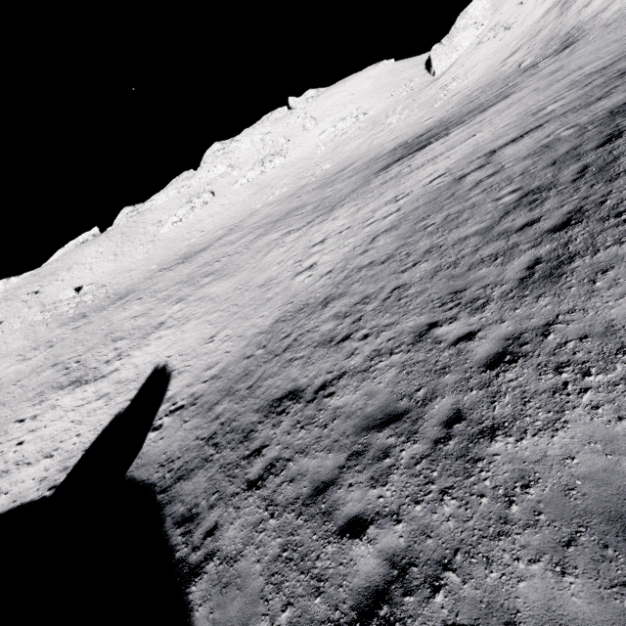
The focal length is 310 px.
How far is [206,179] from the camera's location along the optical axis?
6819 centimetres

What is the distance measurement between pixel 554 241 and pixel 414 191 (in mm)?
11328

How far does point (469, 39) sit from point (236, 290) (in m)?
56.4

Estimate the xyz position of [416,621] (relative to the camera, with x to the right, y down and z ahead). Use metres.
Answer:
(1.16, 3.48, 3.53)

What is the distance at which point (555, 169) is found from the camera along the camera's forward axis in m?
9.58

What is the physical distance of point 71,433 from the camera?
19172 mm

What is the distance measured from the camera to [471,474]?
439cm

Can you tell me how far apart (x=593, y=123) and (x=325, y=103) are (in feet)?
218

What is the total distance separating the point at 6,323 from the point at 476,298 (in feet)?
206

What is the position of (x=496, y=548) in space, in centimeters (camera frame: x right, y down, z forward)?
(210, 269, 358)

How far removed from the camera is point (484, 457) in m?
4.46

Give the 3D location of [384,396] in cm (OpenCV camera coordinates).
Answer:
(158, 184, 688)

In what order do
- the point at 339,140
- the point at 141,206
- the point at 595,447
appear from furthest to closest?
the point at 141,206 > the point at 339,140 > the point at 595,447

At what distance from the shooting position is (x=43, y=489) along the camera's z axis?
50.6 feet

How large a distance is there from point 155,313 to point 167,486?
74.9ft

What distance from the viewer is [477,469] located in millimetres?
4395

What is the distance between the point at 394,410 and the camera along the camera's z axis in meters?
6.36

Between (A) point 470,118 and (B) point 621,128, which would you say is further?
(A) point 470,118

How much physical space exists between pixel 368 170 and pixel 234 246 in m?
16.5

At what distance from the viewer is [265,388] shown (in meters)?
11.2

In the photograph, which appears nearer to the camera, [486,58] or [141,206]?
[486,58]

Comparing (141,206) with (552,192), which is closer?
(552,192)

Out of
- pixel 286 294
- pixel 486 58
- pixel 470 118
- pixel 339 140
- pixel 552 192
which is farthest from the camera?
pixel 339 140
